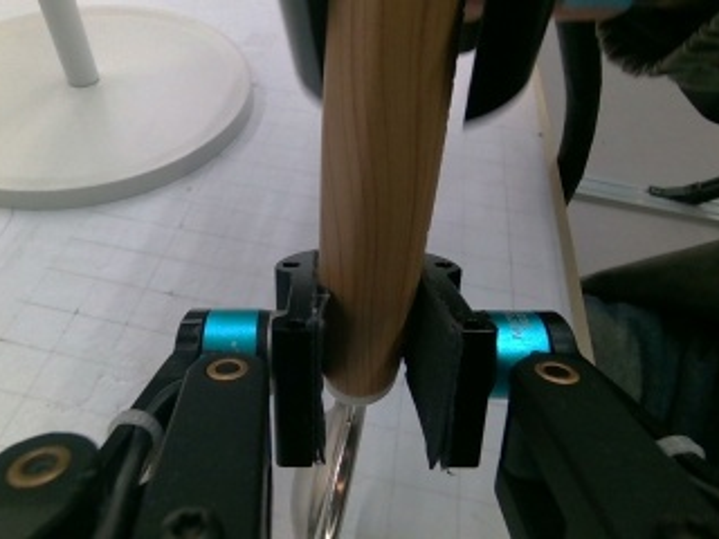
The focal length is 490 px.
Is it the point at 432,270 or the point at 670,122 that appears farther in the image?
the point at 670,122

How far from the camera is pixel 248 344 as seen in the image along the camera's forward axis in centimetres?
8.2

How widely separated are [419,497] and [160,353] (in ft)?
0.38

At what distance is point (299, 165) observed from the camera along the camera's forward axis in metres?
0.28

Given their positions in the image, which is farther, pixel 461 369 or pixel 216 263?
pixel 216 263

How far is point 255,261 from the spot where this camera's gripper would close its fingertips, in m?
0.13

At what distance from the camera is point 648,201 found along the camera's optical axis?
1256mm

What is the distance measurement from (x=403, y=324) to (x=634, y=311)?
0.34 meters

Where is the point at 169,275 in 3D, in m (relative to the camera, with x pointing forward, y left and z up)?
(0.221, 0.089, -0.003)

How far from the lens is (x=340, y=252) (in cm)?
8.5

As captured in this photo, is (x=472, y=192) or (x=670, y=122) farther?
(x=670, y=122)

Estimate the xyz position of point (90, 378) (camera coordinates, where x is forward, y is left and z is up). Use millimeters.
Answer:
(185, 107, -43)

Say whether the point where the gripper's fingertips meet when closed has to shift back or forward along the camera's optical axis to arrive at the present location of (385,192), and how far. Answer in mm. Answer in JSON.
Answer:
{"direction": "back", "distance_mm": 35}

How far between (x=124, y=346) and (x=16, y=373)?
4.2 centimetres

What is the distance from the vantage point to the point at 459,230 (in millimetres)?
263

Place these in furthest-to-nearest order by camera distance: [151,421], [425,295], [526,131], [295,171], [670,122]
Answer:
1. [670,122]
2. [526,131]
3. [295,171]
4. [425,295]
5. [151,421]

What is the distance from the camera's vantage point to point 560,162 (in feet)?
1.01

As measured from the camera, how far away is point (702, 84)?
29.0cm

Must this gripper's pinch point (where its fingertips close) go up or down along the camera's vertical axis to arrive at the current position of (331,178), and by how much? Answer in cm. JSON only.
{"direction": "up", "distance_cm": 2.2}

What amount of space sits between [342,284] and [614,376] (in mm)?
303

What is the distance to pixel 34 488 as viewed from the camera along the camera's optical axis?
5.0 centimetres

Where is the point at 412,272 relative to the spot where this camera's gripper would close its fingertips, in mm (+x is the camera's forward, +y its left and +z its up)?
(-25, -10, 7)

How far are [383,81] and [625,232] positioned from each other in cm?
127.0

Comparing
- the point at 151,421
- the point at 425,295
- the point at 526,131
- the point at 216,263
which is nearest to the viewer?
the point at 151,421

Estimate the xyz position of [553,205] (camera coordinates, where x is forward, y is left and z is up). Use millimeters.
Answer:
(287, -109, 36)

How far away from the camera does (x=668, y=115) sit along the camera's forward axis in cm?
147.3
